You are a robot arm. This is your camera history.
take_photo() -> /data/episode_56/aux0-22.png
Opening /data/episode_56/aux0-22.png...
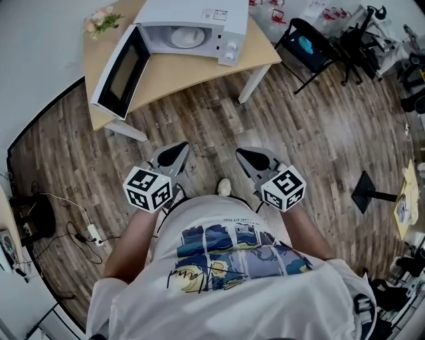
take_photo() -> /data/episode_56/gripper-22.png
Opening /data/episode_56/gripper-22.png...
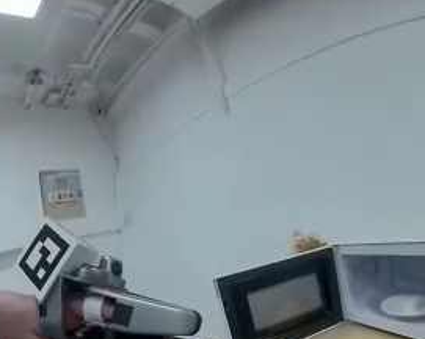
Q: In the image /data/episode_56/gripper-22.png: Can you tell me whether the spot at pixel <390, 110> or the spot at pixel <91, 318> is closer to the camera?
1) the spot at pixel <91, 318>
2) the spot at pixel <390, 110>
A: 1
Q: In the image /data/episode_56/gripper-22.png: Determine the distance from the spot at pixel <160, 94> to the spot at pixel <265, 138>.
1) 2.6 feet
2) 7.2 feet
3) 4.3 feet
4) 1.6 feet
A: 3
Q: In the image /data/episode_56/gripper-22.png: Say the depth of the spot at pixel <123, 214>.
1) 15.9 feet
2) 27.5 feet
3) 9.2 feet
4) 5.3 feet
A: 3
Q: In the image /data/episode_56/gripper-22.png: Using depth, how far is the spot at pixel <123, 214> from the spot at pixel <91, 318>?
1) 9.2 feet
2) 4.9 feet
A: 1
